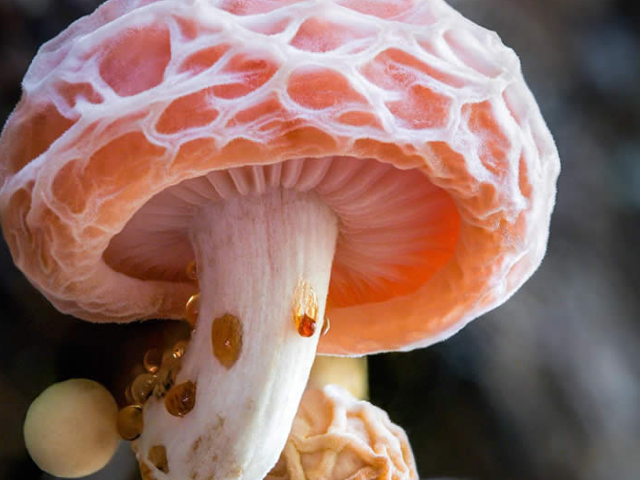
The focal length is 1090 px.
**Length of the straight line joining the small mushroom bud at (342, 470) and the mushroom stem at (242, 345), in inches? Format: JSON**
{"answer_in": 0.6}

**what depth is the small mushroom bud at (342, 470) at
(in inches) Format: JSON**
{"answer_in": 3.7}

